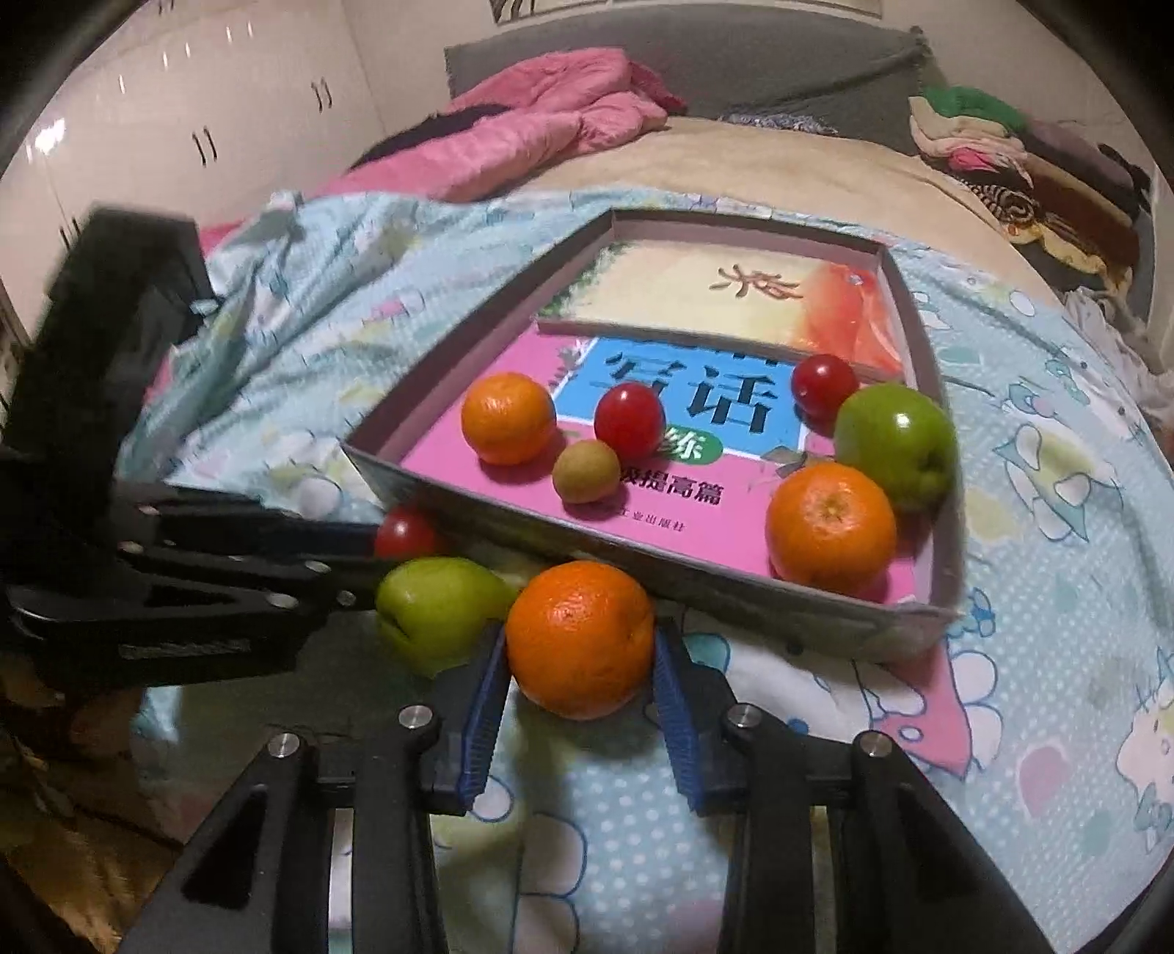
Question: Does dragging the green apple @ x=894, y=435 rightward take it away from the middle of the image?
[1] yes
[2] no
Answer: 1

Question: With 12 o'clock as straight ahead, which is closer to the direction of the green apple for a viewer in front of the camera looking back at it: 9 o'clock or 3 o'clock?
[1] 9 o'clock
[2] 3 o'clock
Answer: 1

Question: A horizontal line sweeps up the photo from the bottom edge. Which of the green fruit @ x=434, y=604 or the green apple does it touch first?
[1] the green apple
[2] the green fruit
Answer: 2

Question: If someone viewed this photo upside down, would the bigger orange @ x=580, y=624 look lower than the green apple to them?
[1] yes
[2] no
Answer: 2

